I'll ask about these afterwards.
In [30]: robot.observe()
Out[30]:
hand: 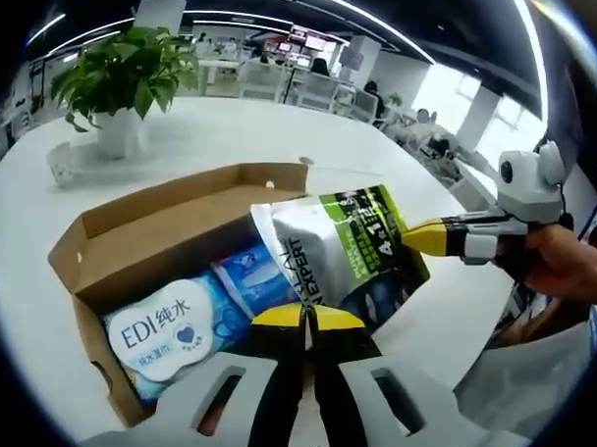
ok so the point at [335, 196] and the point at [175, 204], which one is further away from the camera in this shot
The point at [175, 204].
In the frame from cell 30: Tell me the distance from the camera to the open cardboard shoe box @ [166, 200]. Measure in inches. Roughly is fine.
11 inches.
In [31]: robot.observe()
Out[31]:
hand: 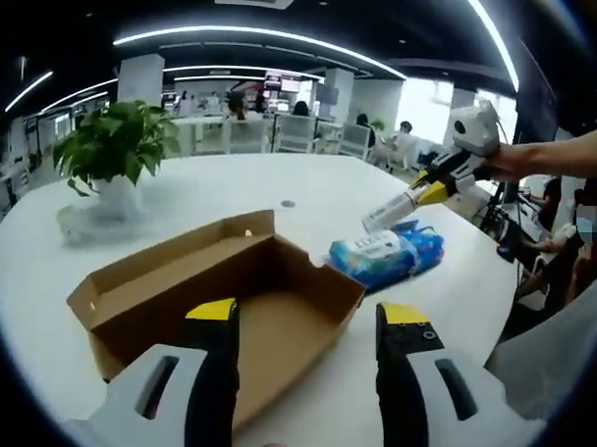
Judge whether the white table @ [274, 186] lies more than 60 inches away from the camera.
No.
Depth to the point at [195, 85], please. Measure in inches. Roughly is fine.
187 inches.
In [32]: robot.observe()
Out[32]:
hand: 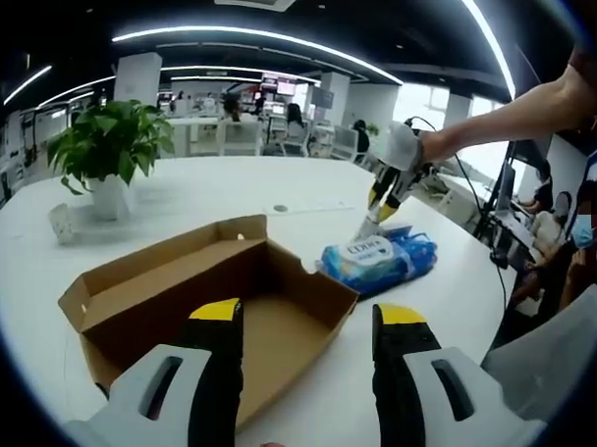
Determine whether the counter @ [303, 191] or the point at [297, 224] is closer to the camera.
The point at [297, 224].
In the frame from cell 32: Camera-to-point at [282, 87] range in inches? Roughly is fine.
116 inches.
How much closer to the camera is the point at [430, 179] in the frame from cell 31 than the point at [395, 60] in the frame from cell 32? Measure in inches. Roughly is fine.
128 inches.
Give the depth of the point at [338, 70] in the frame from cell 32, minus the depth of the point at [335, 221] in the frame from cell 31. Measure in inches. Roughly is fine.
177 inches.
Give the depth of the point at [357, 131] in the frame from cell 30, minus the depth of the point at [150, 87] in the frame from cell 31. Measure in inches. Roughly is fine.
-90 inches.
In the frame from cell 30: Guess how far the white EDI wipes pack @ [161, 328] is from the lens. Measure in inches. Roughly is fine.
5 inches.
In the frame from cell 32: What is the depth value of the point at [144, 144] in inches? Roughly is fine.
15 inches.
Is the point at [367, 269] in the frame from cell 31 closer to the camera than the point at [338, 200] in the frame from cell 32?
Yes.
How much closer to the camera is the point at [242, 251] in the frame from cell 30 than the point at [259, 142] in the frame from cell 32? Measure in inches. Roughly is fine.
84 inches.
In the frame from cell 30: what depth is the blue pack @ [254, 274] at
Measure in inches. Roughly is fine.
8 inches.
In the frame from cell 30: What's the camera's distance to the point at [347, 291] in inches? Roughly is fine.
6 inches.
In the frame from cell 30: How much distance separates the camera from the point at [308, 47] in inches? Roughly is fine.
96 inches.
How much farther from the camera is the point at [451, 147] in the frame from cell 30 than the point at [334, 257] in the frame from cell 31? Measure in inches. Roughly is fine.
128 inches.
